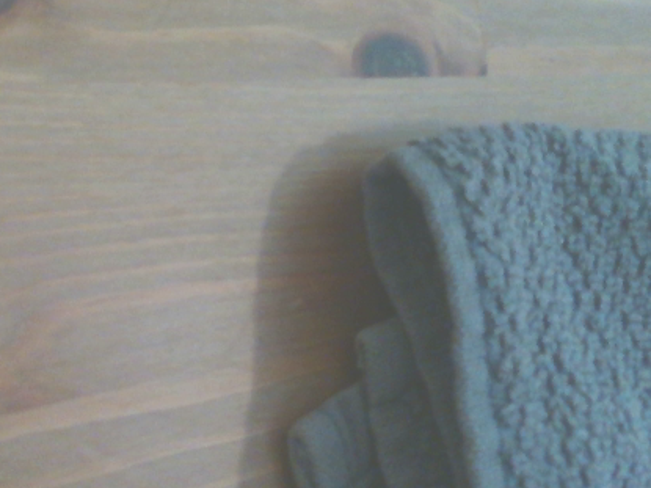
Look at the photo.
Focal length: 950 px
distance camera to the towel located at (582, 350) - 17.5cm.
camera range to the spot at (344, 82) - 17.6cm.
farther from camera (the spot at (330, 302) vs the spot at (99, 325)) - The spot at (330, 302).
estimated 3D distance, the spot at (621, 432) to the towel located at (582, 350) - 1.6cm.
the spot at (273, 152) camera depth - 16.4cm.
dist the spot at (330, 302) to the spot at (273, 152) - 2.8cm.
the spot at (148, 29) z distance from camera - 15.0cm.
